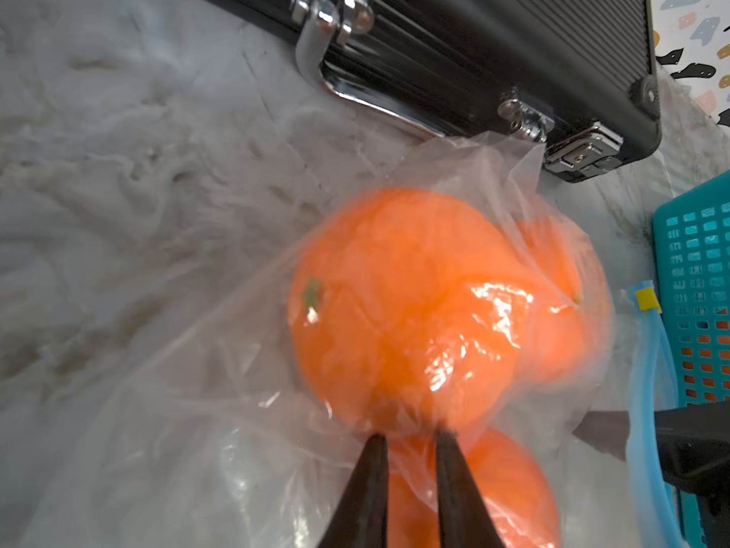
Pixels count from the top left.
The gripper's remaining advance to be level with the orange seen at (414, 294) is 0.5 in.
